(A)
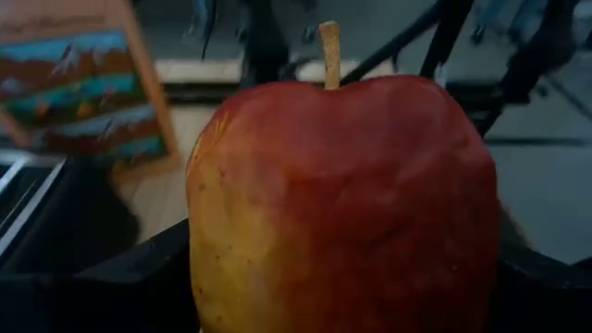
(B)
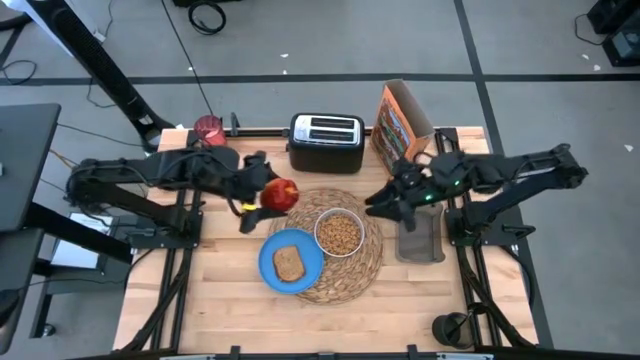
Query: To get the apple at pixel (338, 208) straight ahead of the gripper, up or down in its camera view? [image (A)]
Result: up
